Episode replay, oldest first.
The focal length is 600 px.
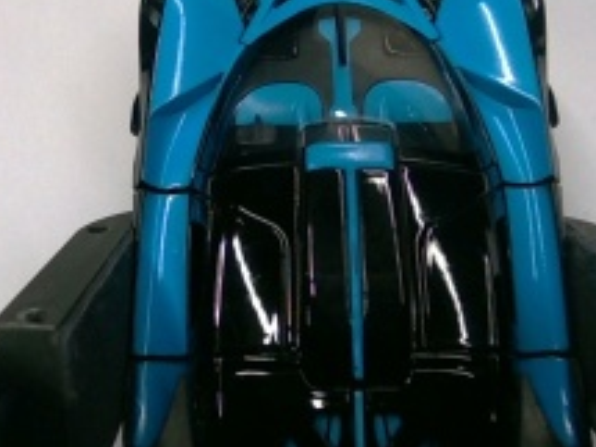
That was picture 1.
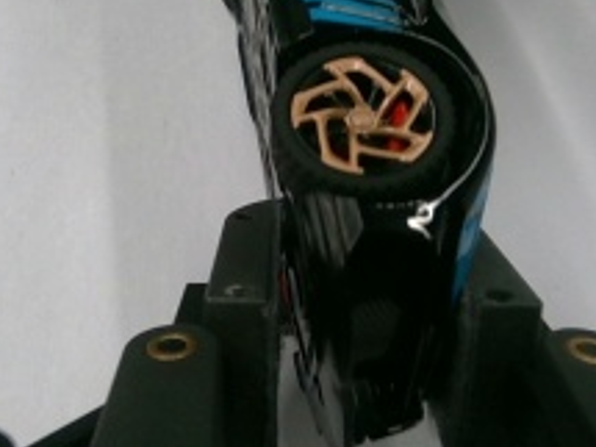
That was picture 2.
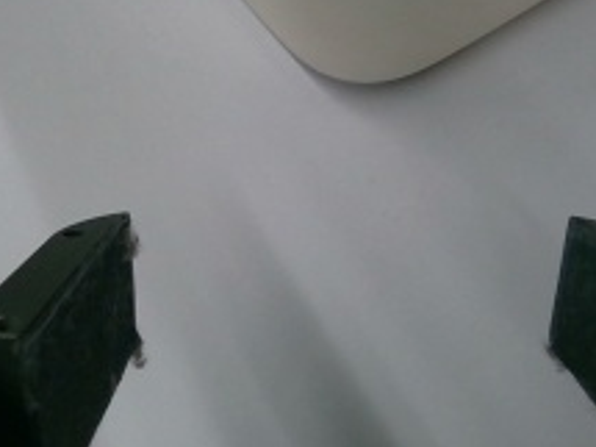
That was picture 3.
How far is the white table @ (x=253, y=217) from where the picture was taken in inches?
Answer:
around 6.9 in
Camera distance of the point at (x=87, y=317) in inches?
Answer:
around 3.2 in
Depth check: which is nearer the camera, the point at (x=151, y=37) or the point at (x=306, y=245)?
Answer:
the point at (x=306, y=245)
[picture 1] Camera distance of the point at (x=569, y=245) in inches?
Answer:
around 3.2 in
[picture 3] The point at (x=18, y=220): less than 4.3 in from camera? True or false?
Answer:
false
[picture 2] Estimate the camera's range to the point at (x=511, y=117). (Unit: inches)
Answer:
around 5.8 in
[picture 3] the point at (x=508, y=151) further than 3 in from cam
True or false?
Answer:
true
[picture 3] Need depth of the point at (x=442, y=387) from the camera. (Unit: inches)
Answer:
around 5.8 in
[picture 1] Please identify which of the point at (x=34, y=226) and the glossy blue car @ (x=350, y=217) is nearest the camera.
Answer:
the glossy blue car @ (x=350, y=217)
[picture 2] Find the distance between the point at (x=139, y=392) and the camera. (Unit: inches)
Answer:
around 2.5 in
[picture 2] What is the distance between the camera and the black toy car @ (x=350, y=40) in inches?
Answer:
around 3.1 in
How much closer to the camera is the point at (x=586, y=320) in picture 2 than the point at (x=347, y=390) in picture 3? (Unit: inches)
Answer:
1.1 in
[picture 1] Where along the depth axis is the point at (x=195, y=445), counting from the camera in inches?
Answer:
around 2.9 in
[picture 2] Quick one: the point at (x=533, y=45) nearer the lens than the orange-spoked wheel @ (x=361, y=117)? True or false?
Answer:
false
